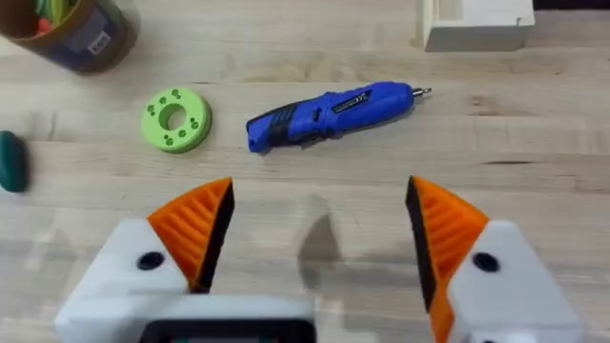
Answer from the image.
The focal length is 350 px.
(1) How wide should I open the fingers to get around the bright blue pen-shaped electric screwdriver?
Solution: 48 mm.
(2) For a two-finger grasp, how wide is the lime-green disc at column 178, row 139?
Solution: 93 mm.
(3) What's the real length of the bright blue pen-shaped electric screwdriver, longest dimension?
Solution: 225 mm.
